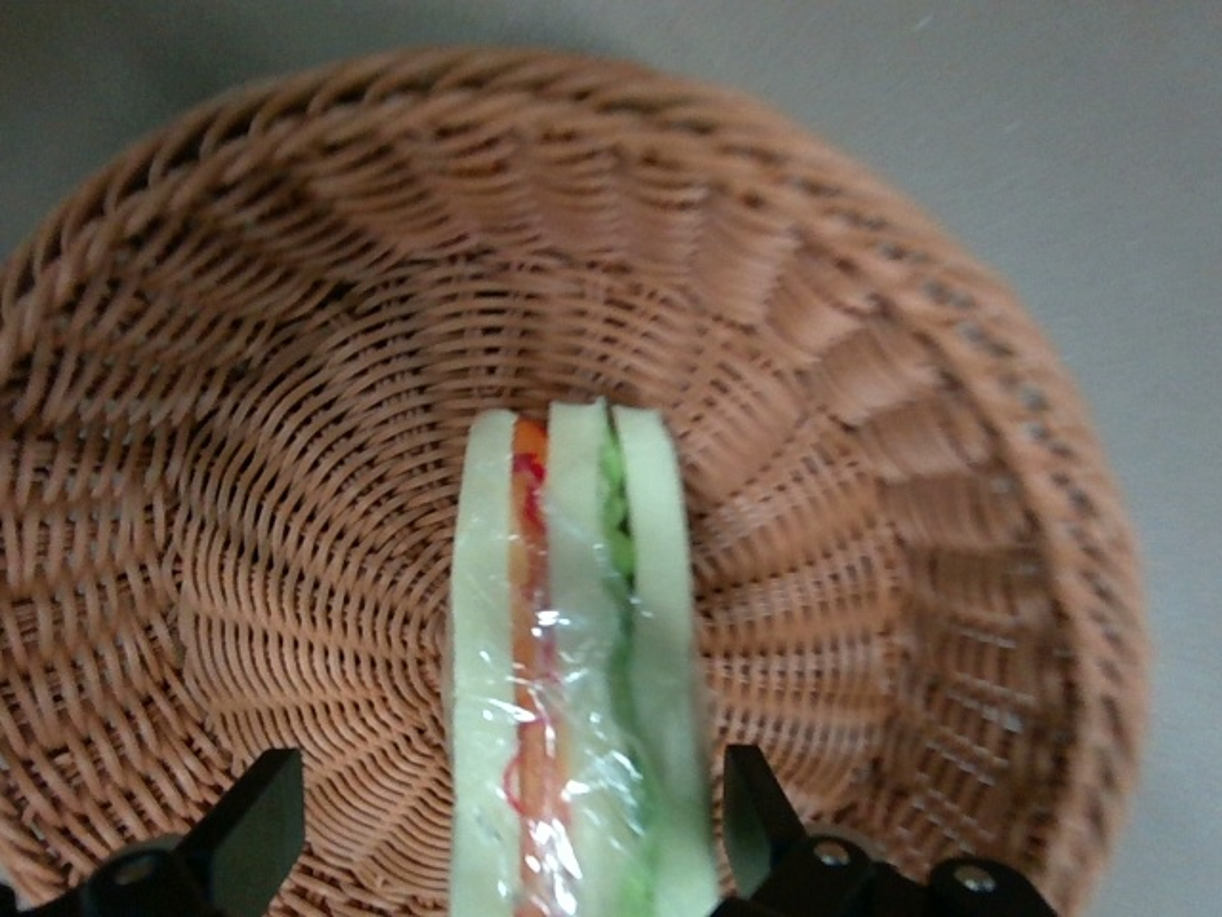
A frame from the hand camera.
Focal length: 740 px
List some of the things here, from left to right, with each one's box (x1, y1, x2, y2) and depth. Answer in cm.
- brown wicker basket: [0, 52, 1148, 915]; 19.2 cm
- plastic wrapped sandwich: [449, 401, 718, 917]; 15.3 cm

